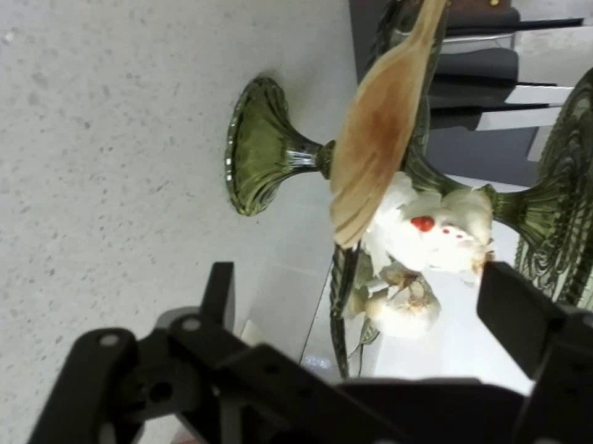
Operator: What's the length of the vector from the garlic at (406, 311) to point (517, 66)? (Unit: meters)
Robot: Approximately 0.368 meters
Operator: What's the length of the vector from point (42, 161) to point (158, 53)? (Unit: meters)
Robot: Approximately 0.089 meters
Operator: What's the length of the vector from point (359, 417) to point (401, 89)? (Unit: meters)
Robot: Approximately 0.146 meters
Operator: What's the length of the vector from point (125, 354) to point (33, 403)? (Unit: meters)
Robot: Approximately 0.137 meters
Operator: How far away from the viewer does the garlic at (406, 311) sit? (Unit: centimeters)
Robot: Approximately 31.4 centimeters
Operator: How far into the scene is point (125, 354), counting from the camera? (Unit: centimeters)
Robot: Approximately 10.0 centimeters
